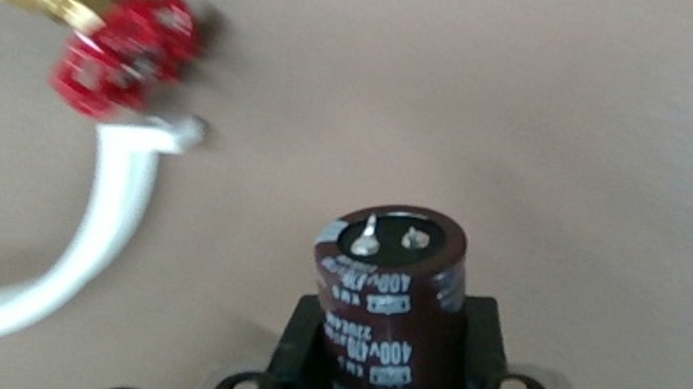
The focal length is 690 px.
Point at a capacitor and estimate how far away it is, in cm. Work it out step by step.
Position in the image: (388, 335)
Endpoints: (326, 336), (464, 336)
Span in pixels = 464 - 326 = 138 px
Actual span: about 2.7 cm
Distance = focal length * actual span / span in pixels = 690 * 2.7 / 138 = 13.5 cm
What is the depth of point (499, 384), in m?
0.119
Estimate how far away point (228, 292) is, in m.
0.278
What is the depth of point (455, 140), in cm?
26.4
